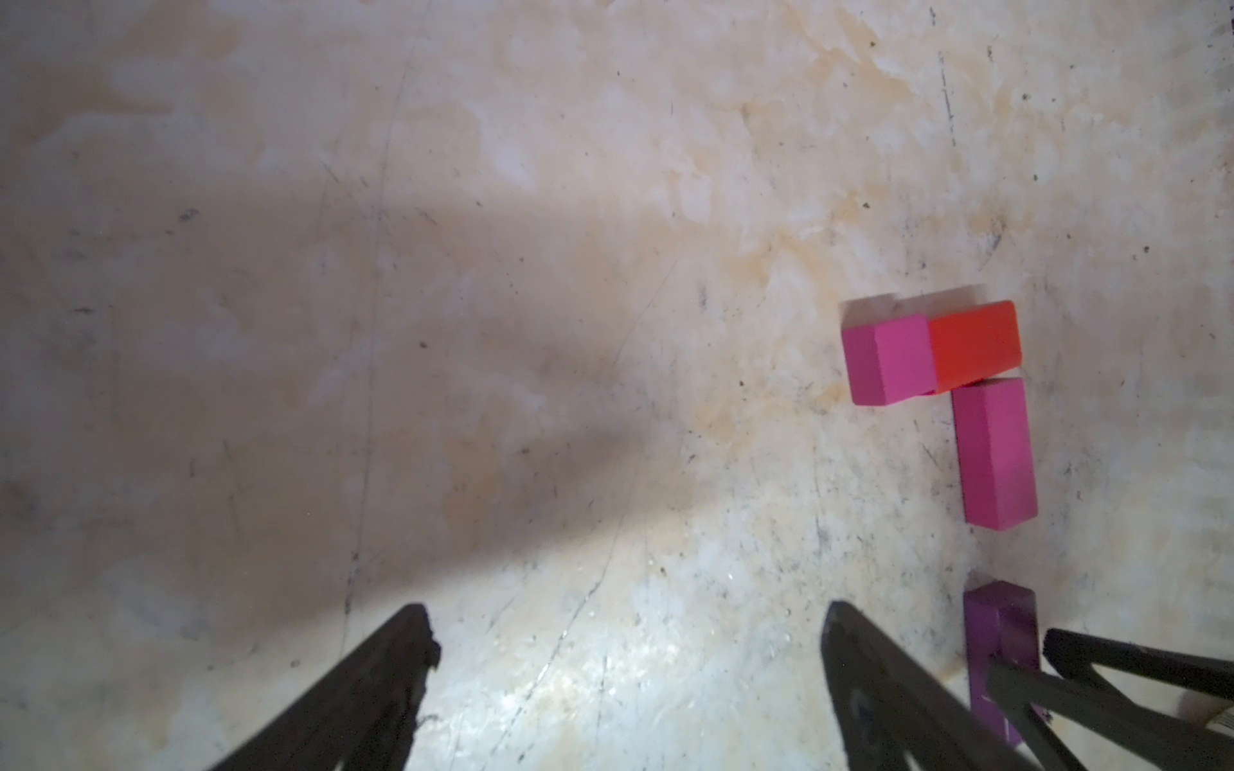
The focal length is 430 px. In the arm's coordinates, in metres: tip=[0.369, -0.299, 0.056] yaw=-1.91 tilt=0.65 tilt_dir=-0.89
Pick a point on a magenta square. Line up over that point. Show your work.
Magenta square: pixel (894, 360)
Going straight down, the gripper lands at: (571, 565)
Gap right in the image: about 0.122 m
Gap up in the image: about 0.062 m
Image right, in the arm's axes = (cos(yaw), sin(yaw)) = (cos(-1.91), sin(-1.91)) = (-0.333, -0.943)
Image up, in the arm's axes = (-sin(yaw), cos(yaw)) = (0.943, -0.333)
Move = gap right * image right + gap up * image up = 0.122 * (-0.333, -0.943) + 0.062 * (0.943, -0.333) = (0.018, -0.136) m
Target = tip + move = (0.369, -0.299) + (0.018, -0.136) = (0.387, -0.435) m
Distance to move = sqrt(0.018^2 + (-0.136)^2) = 0.137 m
Lined up before moving (within 0.02 m)? 0.137 >= 0.02, so no
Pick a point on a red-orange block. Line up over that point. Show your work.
Red-orange block: pixel (974, 347)
Going straight down, the gripper lands at: (571, 565)
Gap right in the image: about 0.171 m
Gap up in the image: about 0.070 m
Image right, in the arm's axes = (cos(yaw), sin(yaw)) = (cos(-1.91), sin(-1.91)) = (-0.333, -0.943)
Image up, in the arm's axes = (-sin(yaw), cos(yaw)) = (0.943, -0.333)
Move = gap right * image right + gap up * image up = 0.171 * (-0.333, -0.943) + 0.070 * (0.943, -0.333) = (0.009, -0.185) m
Target = tip + move = (0.369, -0.299) + (0.009, -0.185) = (0.378, -0.484) m
Distance to move = sqrt(0.009^2 + (-0.185)^2) = 0.185 m
Lined up before moving (within 0.02 m)? 0.185 >= 0.02, so no
